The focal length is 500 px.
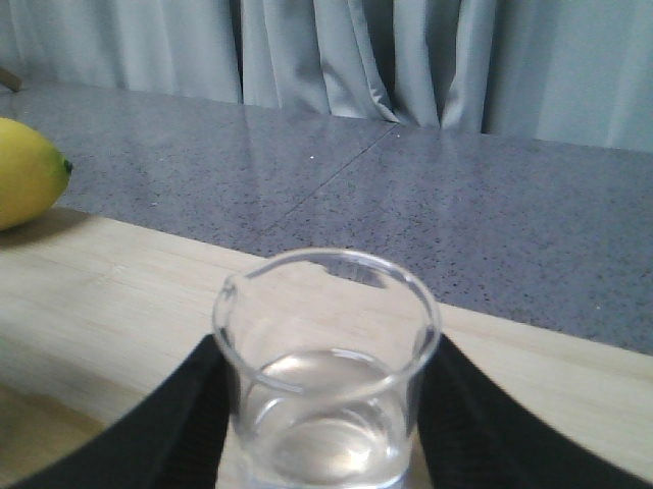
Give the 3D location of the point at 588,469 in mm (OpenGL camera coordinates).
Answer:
(34, -31, -66)

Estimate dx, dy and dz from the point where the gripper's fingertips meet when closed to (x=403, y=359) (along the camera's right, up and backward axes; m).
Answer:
(0.018, 0.000, -0.010)

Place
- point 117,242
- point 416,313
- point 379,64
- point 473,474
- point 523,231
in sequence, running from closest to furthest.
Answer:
point 473,474
point 416,313
point 117,242
point 523,231
point 379,64

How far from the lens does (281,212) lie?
1.135ft

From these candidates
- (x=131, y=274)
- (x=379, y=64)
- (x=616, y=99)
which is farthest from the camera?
(x=379, y=64)

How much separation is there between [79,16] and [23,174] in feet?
1.682

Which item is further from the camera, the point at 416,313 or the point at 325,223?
the point at 325,223

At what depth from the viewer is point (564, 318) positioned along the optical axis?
239 millimetres

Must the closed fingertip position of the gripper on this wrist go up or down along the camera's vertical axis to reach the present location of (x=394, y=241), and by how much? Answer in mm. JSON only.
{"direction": "up", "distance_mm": 27}

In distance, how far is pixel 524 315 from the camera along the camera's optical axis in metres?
0.241

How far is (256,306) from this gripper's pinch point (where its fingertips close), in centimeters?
2.4

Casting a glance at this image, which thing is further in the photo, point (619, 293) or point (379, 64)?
point (379, 64)

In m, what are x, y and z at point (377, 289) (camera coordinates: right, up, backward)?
(0.012, -0.014, -0.124)

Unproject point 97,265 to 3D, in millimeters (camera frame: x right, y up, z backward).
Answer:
(-116, -16, -250)

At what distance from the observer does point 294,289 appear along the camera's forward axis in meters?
0.126

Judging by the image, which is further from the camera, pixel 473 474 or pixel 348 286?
pixel 348 286

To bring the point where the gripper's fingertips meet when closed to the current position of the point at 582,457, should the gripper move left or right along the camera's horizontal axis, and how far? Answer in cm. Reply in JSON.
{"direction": "right", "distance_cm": 3.4}

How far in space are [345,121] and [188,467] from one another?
489 millimetres

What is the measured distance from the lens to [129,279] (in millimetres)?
239

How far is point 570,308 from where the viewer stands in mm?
246

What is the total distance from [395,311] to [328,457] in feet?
0.124

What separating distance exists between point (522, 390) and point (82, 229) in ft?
0.790

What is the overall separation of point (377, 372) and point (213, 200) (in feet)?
0.848

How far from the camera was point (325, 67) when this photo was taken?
0.556m

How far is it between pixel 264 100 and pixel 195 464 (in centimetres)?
55.3

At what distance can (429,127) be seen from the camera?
0.522m

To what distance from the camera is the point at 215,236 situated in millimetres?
315
